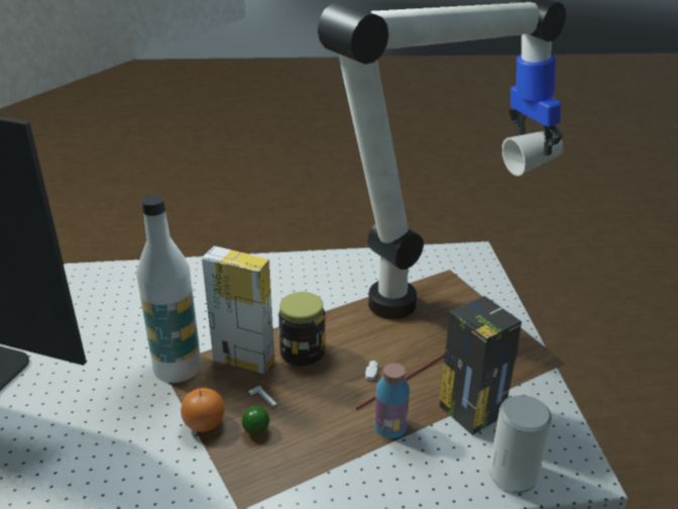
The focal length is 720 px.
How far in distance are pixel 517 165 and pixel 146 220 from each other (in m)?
0.738

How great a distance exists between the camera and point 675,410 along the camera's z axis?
2.298m

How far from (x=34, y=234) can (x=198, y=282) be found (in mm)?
482

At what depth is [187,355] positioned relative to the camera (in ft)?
3.654

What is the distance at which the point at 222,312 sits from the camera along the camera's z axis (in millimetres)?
1109

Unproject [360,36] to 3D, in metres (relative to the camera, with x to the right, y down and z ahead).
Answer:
(0.029, -0.284, 0.936)

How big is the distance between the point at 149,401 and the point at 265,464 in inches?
8.72

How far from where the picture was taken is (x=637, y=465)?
6.915 ft

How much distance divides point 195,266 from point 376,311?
38.1cm

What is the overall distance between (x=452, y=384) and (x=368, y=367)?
0.159 metres

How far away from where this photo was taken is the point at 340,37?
0.944 meters

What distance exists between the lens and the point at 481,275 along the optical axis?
1387mm

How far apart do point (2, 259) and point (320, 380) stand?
1.589 feet

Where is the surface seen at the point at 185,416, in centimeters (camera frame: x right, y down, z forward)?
(-21.5, 22.7, 101.8)

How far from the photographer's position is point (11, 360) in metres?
1.161

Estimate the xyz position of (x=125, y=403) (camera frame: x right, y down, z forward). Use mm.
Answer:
(-319, 223, 1093)

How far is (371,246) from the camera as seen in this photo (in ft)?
4.042

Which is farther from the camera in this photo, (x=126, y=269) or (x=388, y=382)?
(x=126, y=269)

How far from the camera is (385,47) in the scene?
0.972 metres
